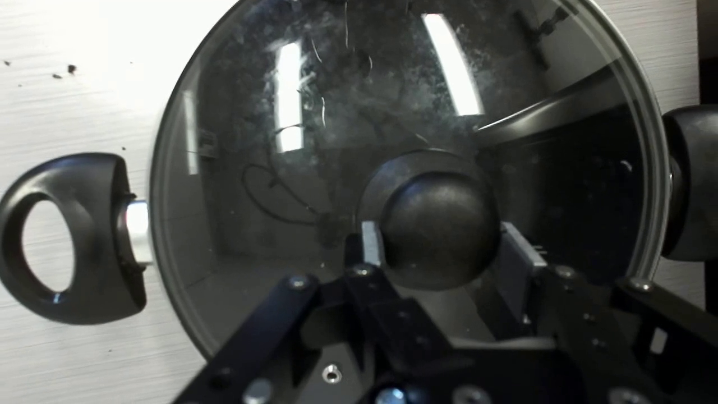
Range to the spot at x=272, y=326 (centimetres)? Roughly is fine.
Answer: about 10 cm
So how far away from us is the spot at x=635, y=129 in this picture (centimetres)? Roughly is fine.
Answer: about 20 cm
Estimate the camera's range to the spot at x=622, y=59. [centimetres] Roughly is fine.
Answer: about 19 cm
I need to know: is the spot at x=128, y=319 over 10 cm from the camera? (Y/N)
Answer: Y
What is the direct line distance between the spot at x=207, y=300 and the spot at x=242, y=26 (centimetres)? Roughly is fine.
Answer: about 13 cm
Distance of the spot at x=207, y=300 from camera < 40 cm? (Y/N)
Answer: Y
